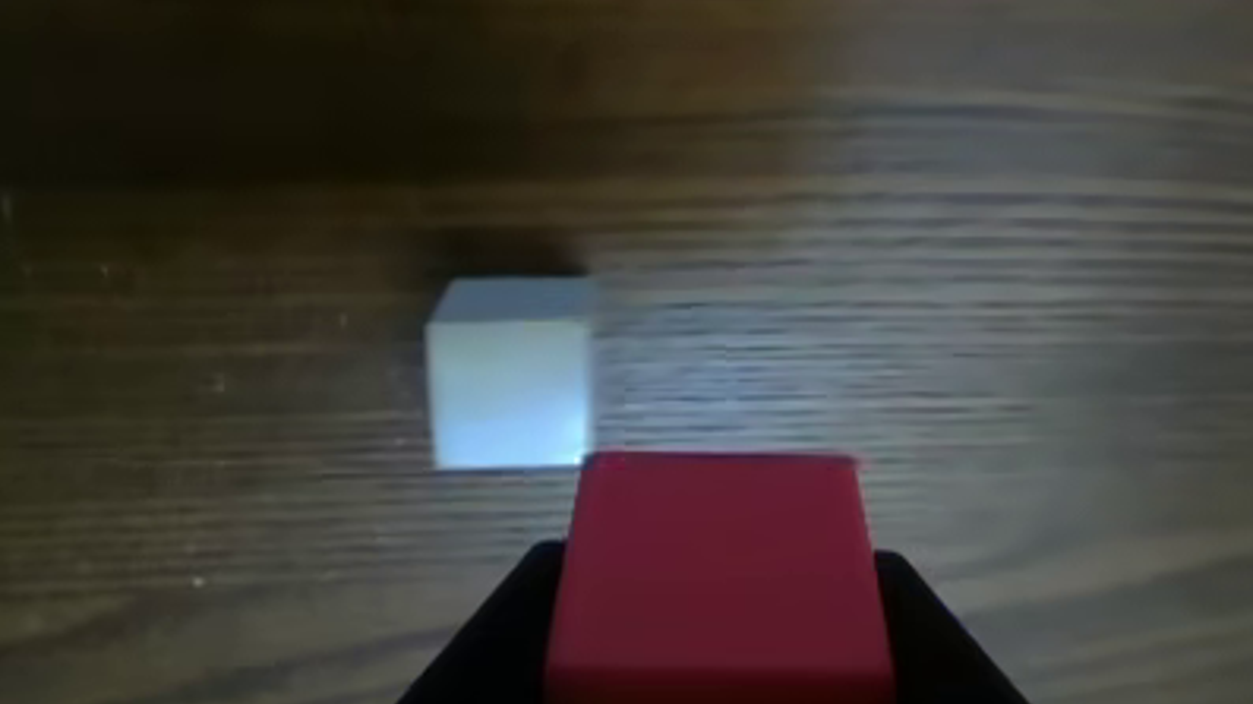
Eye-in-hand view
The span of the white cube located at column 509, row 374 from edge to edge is 0.026 m.
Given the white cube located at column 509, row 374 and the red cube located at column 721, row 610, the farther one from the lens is the white cube.
